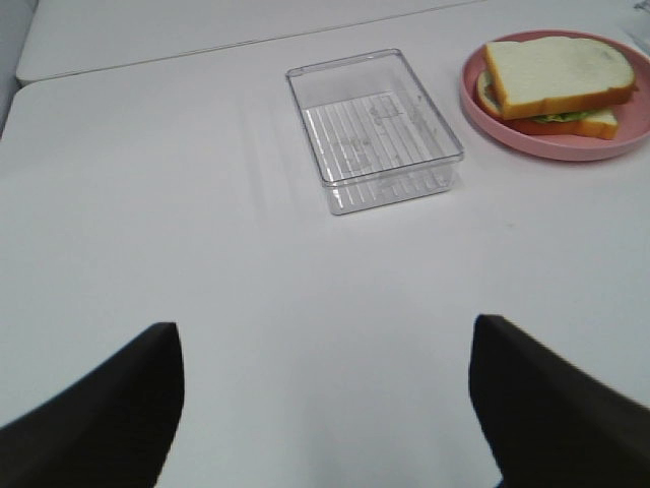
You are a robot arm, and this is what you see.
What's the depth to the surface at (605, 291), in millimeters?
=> 404
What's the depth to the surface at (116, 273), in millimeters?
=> 450
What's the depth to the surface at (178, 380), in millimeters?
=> 117
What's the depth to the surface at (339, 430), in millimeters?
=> 348
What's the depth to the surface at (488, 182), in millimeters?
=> 491
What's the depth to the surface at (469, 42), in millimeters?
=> 657
